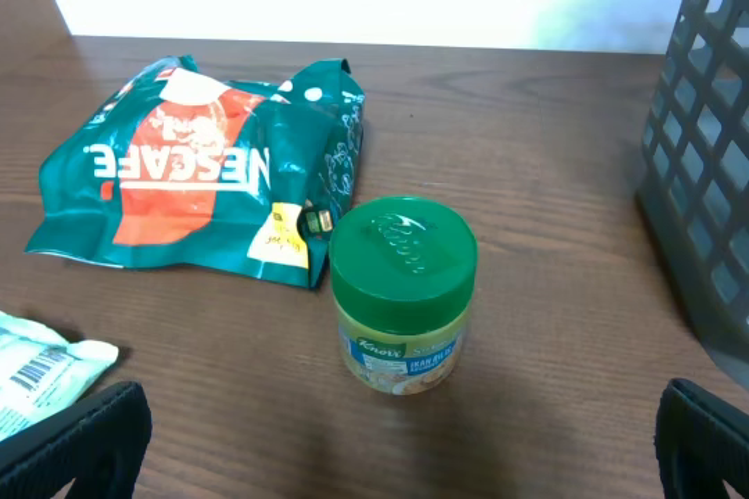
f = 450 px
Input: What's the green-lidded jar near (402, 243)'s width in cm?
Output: about 5.9 cm
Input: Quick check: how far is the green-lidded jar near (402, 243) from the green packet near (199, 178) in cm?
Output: about 16.0 cm
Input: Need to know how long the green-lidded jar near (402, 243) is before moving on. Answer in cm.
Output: about 9.9 cm
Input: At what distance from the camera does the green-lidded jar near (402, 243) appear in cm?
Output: about 19.9 cm
